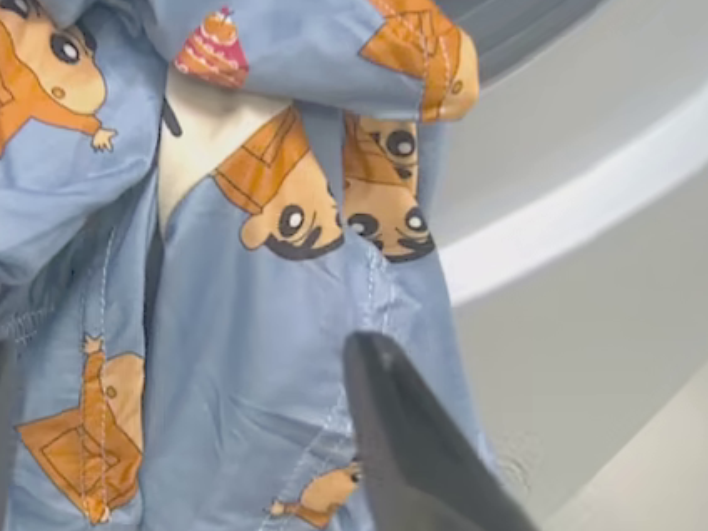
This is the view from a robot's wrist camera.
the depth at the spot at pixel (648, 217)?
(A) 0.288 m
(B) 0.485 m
(A)
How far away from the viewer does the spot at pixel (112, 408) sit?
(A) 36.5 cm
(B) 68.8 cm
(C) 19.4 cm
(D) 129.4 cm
(C)
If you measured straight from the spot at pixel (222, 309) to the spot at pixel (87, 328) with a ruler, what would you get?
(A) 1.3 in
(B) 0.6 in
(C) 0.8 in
(A)
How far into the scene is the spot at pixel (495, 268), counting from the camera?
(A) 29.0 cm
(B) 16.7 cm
(A)
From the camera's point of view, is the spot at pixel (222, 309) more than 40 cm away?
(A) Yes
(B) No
(B)
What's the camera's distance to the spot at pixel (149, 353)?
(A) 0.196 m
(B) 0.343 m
(A)
